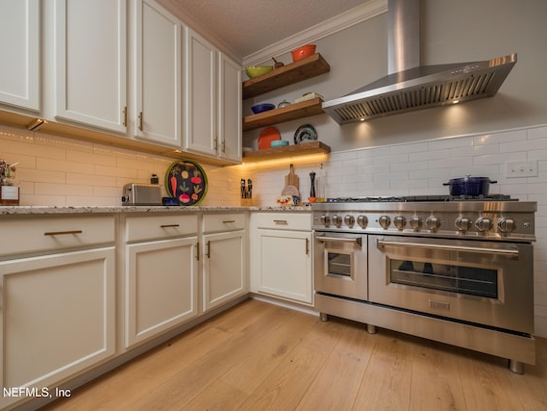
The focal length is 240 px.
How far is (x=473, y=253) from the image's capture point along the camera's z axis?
1316 mm

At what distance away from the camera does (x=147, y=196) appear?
5.53 ft

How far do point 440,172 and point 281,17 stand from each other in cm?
195

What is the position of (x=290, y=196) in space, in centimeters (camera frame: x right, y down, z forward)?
(17, -9, 235)

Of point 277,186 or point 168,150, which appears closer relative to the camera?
point 168,150

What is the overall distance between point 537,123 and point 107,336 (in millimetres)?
2896

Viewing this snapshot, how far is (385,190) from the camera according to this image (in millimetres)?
2052

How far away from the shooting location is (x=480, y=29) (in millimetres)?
1746

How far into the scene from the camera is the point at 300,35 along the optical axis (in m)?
2.43

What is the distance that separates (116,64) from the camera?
147 centimetres

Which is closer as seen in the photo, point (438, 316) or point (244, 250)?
point (438, 316)

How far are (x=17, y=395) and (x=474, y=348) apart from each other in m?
2.14

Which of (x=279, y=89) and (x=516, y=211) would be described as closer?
(x=516, y=211)

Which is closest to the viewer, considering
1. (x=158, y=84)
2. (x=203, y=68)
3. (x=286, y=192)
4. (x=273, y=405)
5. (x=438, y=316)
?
(x=273, y=405)

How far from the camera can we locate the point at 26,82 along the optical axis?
1133 millimetres

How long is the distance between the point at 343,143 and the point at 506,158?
1157 millimetres

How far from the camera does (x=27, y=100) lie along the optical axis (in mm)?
1136

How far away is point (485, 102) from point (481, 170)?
49 cm

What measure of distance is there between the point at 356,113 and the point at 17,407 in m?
2.62

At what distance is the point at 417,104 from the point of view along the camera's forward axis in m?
1.89

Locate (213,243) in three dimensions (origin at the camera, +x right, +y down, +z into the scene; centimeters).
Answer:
(-46, 29, 184)

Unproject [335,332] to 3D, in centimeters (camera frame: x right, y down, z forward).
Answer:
(43, 89, 168)

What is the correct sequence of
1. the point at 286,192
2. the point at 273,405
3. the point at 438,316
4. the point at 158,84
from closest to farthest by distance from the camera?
the point at 273,405, the point at 438,316, the point at 158,84, the point at 286,192
